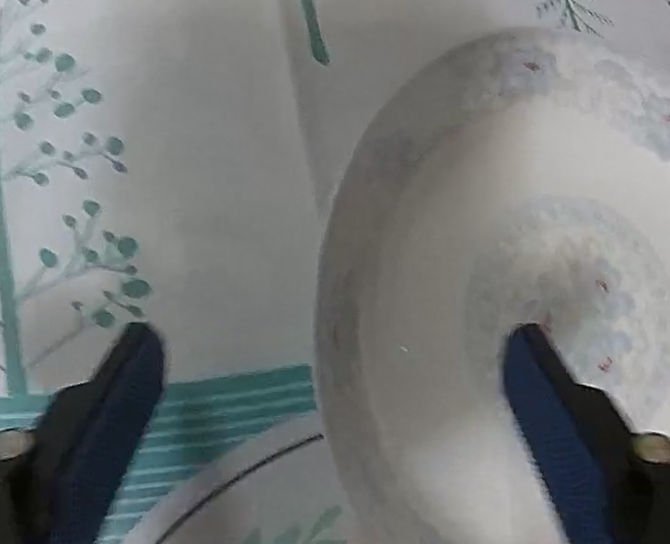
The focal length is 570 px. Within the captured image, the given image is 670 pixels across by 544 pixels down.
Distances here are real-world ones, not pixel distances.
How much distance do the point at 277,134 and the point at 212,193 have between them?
0.026 m

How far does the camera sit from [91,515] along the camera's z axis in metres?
0.077

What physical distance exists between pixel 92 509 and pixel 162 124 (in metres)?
0.108

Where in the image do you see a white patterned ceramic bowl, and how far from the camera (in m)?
[562,301], 0.165 m

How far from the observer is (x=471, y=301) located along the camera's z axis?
160 mm

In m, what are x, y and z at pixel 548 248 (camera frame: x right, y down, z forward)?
(0.067, -0.006, 0.170)

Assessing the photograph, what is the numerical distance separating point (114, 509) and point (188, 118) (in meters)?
0.109

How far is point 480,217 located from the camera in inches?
6.54

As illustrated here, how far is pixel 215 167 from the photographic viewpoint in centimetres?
15.1

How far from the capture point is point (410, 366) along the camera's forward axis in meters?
0.153

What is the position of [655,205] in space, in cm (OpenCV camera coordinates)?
(11.4, -2.0, 17.8)

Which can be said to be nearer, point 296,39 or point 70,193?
point 70,193

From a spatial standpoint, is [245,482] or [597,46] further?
[597,46]

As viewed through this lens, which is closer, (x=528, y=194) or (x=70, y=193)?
(x=70, y=193)

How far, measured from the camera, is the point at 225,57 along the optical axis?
15.9 centimetres

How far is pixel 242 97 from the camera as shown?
0.515 feet

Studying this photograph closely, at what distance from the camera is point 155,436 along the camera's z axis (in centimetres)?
13.4

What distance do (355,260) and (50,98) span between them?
0.099 m
